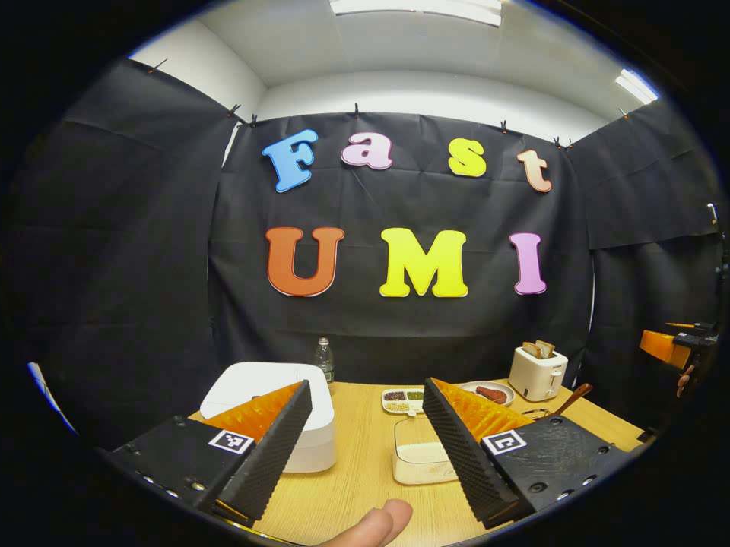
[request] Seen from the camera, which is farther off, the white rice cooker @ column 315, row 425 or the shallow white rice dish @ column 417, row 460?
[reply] The shallow white rice dish is the more distant one.
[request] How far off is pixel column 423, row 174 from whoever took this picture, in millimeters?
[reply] Roughly 899 millimeters from the viewpoint.
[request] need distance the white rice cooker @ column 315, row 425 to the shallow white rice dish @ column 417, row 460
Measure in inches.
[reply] About 9.4 inches apart.
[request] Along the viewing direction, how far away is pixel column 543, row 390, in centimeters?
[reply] Roughly 45.9 centimeters from the viewpoint.
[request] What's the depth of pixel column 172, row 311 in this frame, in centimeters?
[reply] Pixel column 172, row 311 sits about 64.7 centimeters away.
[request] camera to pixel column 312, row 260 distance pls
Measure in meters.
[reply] 0.883 meters from the camera.
